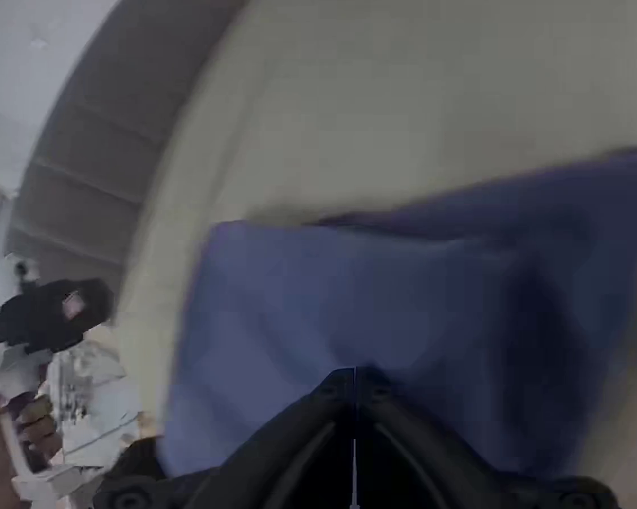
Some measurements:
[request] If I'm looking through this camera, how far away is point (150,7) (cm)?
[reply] 68.2
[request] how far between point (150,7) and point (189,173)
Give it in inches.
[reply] 29.1
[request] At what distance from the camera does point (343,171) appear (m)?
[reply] 0.174
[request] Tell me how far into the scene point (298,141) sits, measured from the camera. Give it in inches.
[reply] 8.5
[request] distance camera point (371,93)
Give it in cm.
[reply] 17.3
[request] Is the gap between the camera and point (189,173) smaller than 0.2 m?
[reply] nope
